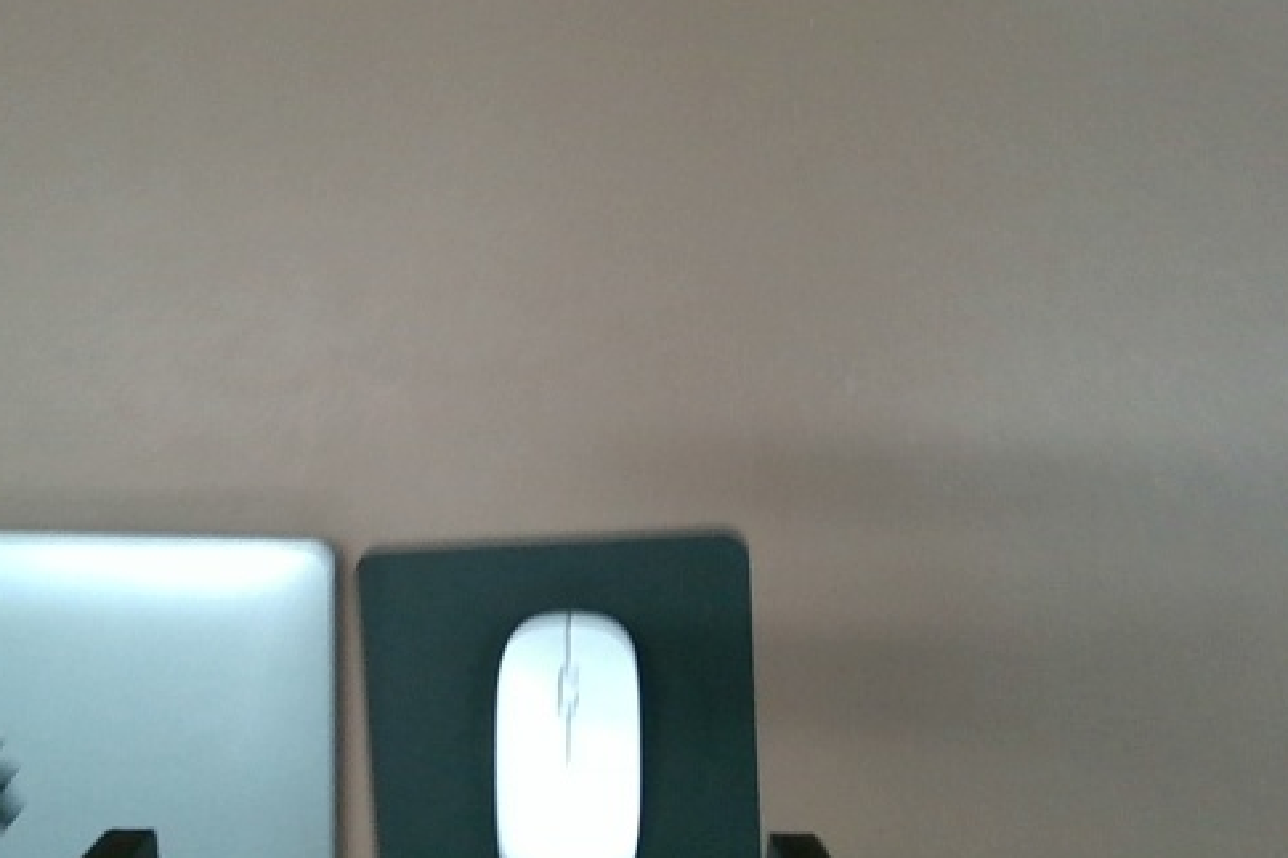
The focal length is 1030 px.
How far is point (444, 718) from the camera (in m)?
0.432
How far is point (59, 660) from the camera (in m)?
0.430
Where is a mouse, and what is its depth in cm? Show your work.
Pixel: (566, 686)
Endpoints: (495, 754), (638, 754)
Apparent span = 638 - 495 = 143 px
Physical span: about 5.9 cm
Distance from the camera = focal length * physical span / apparent span = 1030 * 5.9 / 143 = 42.5 cm
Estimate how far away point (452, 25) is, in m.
0.415
